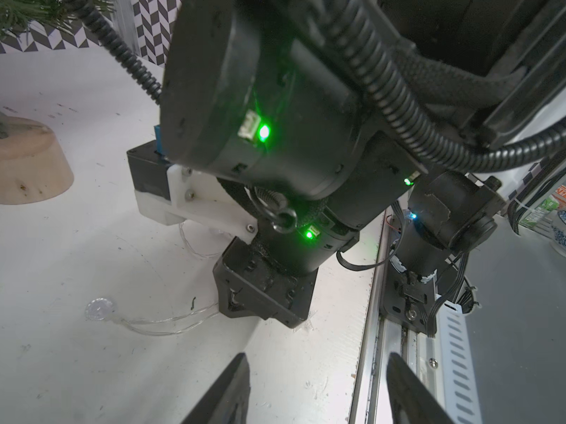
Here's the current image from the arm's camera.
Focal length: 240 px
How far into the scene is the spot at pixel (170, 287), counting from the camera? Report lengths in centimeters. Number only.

23.7

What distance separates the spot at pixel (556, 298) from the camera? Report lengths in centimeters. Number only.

35.9

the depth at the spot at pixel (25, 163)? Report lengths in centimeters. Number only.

24.0

